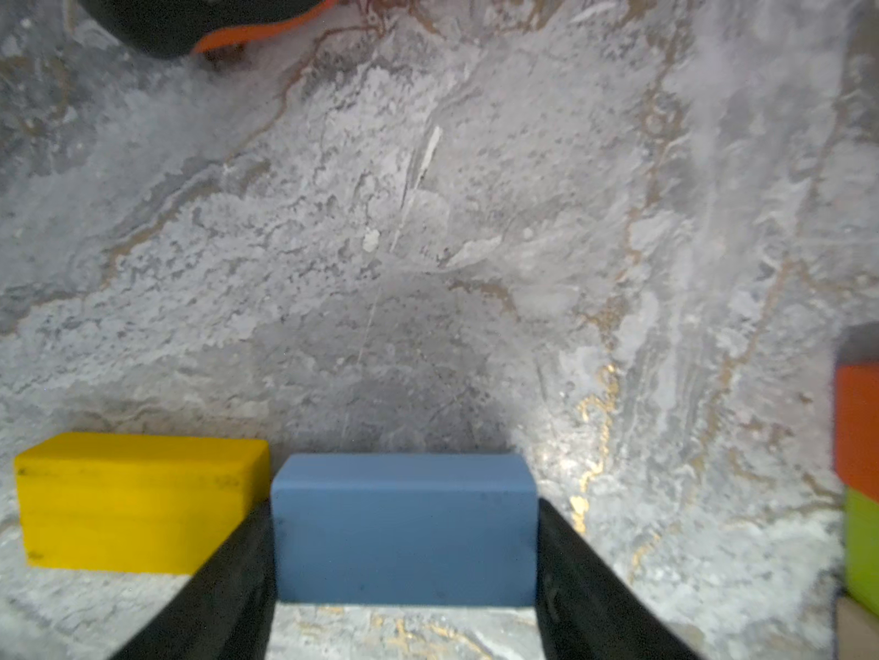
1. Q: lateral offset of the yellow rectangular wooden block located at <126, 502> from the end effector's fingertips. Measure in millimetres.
Left by 69mm.
